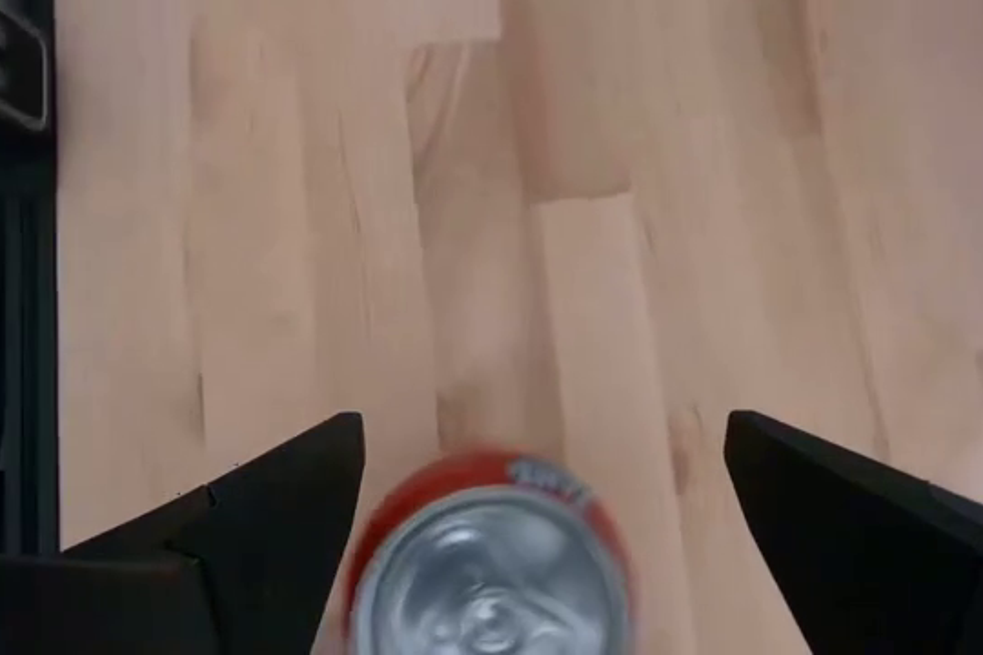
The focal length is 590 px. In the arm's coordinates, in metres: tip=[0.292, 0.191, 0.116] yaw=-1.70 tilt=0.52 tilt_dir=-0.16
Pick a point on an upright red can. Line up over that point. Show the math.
Upright red can: at (486, 568)
Spot straight below the gripper: (516, 430)
Offset right in the image ≈ -0.012 m
Offset up in the image ≈ -0.026 m
Image right, in the arm's axes = (cos(yaw), sin(yaw)) = (cos(-1.70), sin(-1.70)) = (-0.129, -0.992)
Image up, in the arm's axes = (-sin(yaw), cos(yaw)) = (0.992, -0.129)
Move = offset right · image right + offset up · image up = -0.012 · (-0.129, -0.992) + (-0.026) · (0.992, -0.129) = (-0.024, 0.015) m
Goal = tip + move = (0.292, 0.191) + (-0.024, 0.015) = (0.268, 0.206) m
Distance to move = √((-0.024)² + 0.015²) = 0.028 m
Lined up to begin with (within 0.02 m)? 0.028 ≥ 0.02, so no
